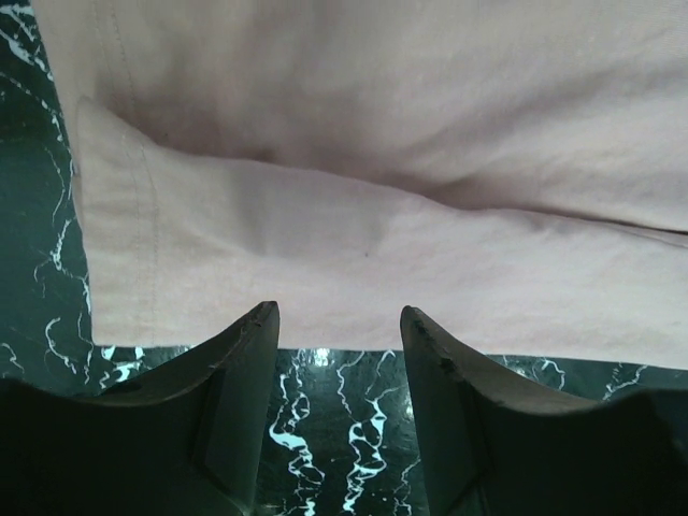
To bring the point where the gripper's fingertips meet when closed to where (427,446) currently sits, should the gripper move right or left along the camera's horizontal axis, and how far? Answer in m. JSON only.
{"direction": "right", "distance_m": 0.024}

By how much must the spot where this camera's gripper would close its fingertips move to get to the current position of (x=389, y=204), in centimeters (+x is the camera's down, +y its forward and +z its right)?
(-4.2, 2.1, 2.0)

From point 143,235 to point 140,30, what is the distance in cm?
7.0

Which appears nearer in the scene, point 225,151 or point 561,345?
point 225,151

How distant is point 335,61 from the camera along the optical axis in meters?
0.14

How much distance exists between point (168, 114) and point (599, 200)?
183 mm

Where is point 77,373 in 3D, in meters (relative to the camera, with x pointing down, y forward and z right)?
(0.060, 0.224, -0.145)

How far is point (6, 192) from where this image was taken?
163mm

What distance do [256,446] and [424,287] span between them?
11.3 centimetres

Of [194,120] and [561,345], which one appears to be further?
[561,345]

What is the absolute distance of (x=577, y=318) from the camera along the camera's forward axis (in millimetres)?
237

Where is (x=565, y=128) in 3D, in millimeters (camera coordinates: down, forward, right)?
(-53, 164, 87)

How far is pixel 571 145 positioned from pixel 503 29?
0.06m

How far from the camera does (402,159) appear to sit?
163mm

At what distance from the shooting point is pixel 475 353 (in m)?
0.10

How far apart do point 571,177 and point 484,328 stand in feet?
0.30

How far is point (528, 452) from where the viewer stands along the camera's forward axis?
52mm

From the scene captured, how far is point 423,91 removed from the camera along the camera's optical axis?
150 millimetres

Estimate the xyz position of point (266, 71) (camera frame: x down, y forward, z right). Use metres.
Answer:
(-0.063, 0.138, -0.026)

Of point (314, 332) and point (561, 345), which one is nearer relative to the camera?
point (314, 332)

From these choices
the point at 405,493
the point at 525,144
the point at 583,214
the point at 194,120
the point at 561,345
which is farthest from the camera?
the point at 405,493

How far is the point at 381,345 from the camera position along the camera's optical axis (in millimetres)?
226

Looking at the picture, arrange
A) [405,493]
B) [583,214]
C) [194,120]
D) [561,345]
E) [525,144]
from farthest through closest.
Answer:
[405,493]
[561,345]
[583,214]
[525,144]
[194,120]

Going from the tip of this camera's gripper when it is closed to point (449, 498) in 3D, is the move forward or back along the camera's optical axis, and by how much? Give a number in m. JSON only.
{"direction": "back", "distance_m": 0.062}

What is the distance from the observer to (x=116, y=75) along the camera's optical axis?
0.13 m

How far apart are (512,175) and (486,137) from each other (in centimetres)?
2.4

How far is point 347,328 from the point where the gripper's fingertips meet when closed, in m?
0.07
